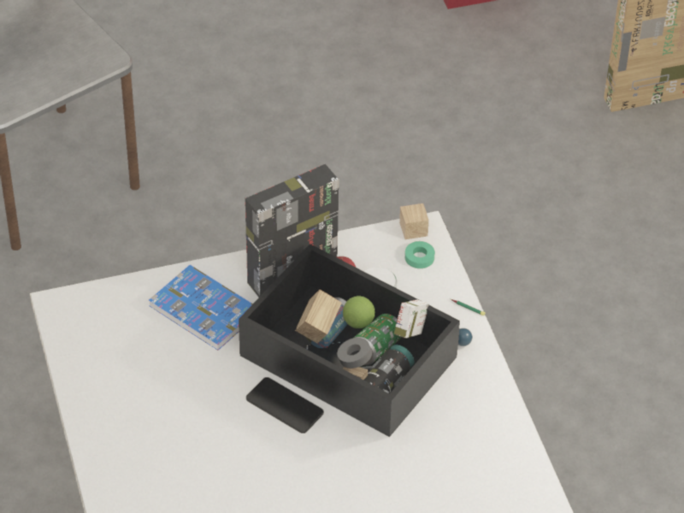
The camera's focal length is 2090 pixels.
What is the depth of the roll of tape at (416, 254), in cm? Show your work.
Actual span ≈ 6.6 cm
Edge pixels: (404, 254), (434, 254)
Span in pixels = 434 − 404 = 30 px
Distance = focal length × actual span ÷ span in pixels = 2090 × 6.6 ÷ 30 = 459.8 cm
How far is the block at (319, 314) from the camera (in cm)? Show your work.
Actual span ≈ 9.8 cm
Edge pixels: (308, 338), (328, 295)
Span in pixels = √((328 − 308)² + (338 − 295)²) = 47 px
Distance = focal length × actual span ÷ span in pixels = 2090 × 9.8 ÷ 47 = 435.8 cm
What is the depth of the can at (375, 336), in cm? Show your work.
Actual span ≈ 6.2 cm
Edge pixels: (367, 326), (387, 349)
Span in pixels = √((387 − 367)² + (349 − 326)²) = 30 px
Distance = focal length × actual span ÷ span in pixels = 2090 × 6.2 ÷ 30 = 431.9 cm
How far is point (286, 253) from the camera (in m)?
4.486
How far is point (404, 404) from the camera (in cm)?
428.4
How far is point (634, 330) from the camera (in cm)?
544.0
